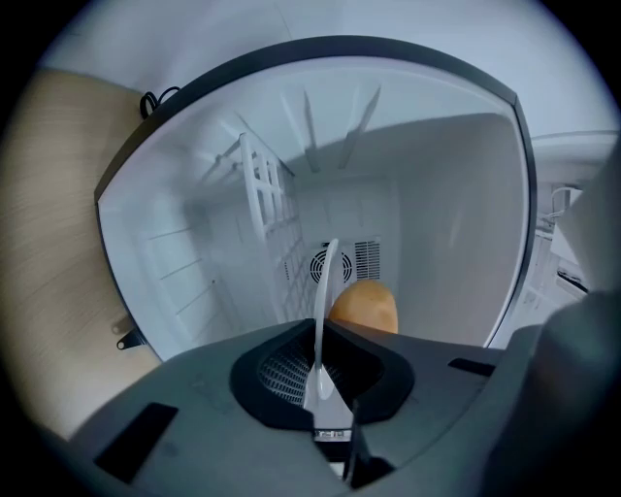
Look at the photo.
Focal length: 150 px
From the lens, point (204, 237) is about 9.8 inches away.
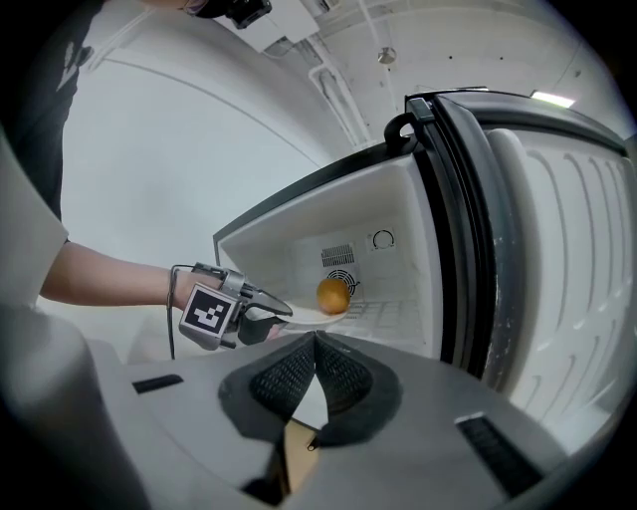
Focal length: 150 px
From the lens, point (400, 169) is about 4.5 inches away.
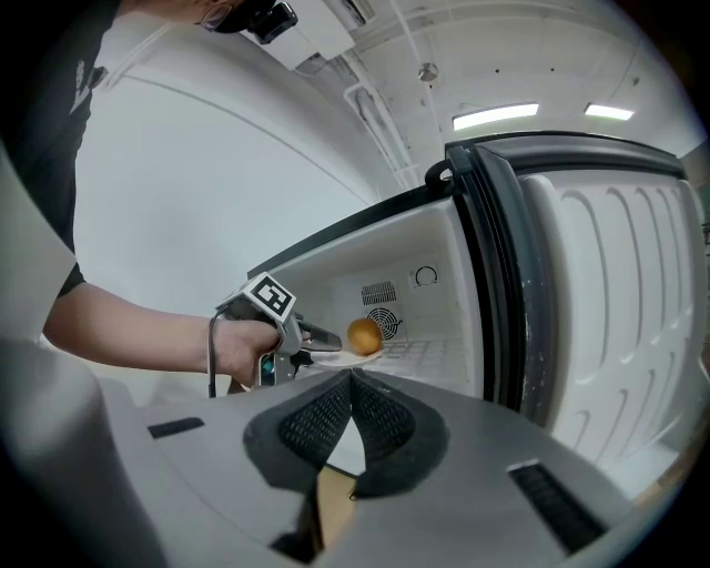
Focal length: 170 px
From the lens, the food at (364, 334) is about 12.0 inches away.
